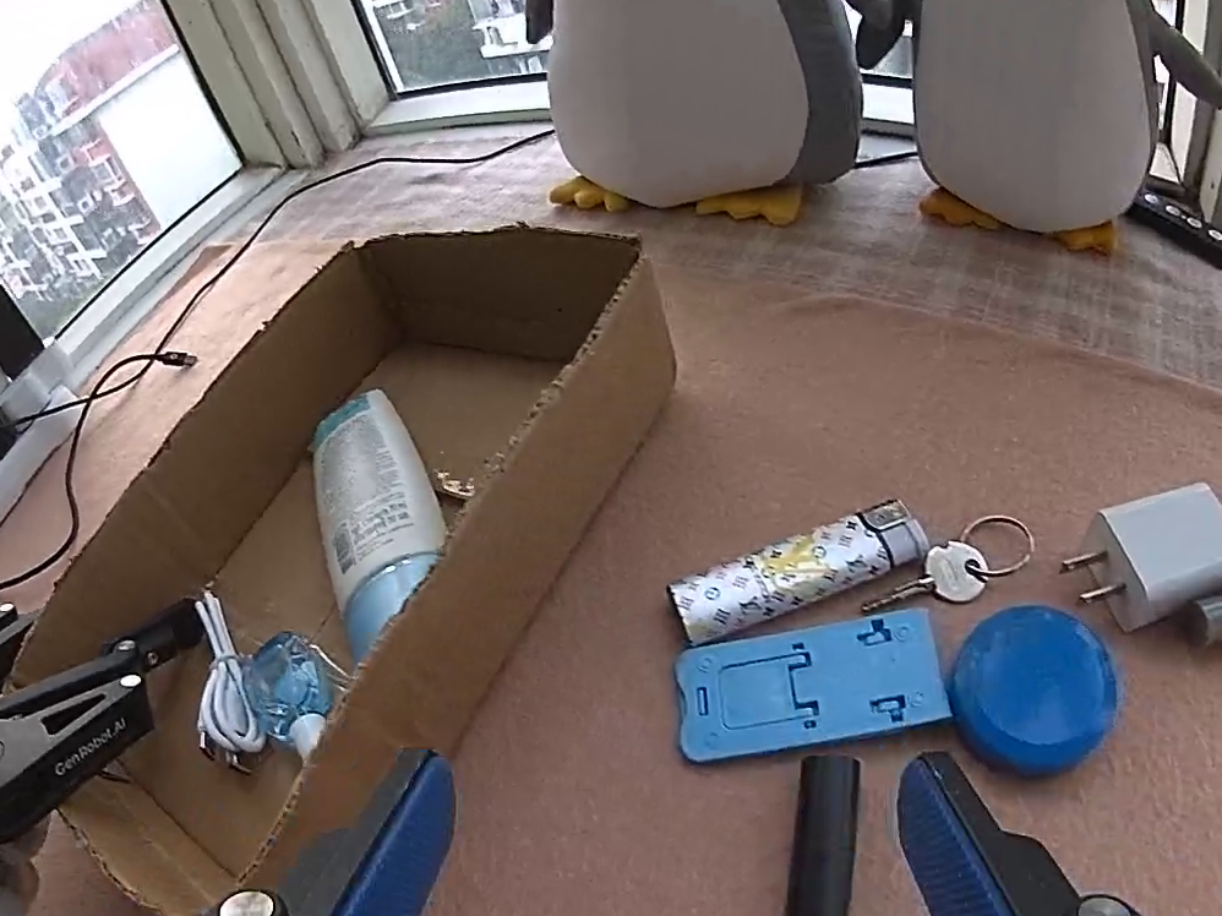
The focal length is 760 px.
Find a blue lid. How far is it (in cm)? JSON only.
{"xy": [1034, 686], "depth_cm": 19.1}
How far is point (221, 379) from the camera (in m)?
0.27
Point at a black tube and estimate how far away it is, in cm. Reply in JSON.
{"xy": [829, 780], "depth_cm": 18.9}
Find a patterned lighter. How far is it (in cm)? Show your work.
Location: (856, 548)
Endpoints: (678, 618), (920, 524)
Apparent span = √((920 − 678)² + (618 − 524)²) = 260 px
True span ≈ 8.2 cm
Depth = focal length × true span / apparent span = 760 × 8.2 / 260 = 24.0 cm
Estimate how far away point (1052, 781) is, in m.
0.19
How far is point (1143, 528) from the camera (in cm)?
19.9
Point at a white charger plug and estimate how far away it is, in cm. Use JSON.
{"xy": [1156, 554], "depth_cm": 19.4}
